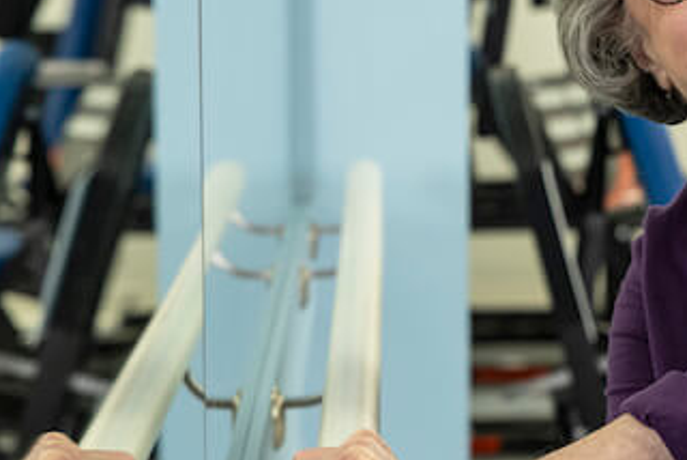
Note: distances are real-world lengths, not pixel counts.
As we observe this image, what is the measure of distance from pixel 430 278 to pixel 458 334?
0.31 feet

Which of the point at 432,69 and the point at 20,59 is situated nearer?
the point at 20,59

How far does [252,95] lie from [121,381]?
0.98m

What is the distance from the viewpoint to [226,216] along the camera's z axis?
167 cm

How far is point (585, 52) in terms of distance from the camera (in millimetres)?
1616

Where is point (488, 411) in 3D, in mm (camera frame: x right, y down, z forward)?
(440, 552, 5107)

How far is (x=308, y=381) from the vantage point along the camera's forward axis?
2.30 m

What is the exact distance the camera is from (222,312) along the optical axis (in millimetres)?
1603

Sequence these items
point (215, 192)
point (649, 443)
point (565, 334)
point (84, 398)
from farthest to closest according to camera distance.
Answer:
point (565, 334) > point (215, 192) > point (649, 443) > point (84, 398)

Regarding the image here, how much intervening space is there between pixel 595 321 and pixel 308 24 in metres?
1.34

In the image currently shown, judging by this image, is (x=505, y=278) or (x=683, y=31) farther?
(x=505, y=278)

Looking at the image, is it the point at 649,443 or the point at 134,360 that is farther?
the point at 649,443

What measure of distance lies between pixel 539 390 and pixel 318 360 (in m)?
1.35

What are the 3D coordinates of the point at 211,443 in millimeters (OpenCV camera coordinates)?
(-113, 184, 1480)

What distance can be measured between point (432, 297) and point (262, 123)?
521 millimetres

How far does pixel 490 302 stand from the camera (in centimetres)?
620

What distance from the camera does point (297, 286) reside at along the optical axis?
2.17 meters

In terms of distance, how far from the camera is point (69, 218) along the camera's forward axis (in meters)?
1.02

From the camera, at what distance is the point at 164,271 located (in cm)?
120

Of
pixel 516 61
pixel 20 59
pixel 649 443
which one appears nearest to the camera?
pixel 20 59

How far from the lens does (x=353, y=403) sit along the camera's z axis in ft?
4.17

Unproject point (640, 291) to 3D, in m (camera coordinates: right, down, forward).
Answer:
(0.28, 0.06, 1.56)

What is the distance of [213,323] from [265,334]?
37cm
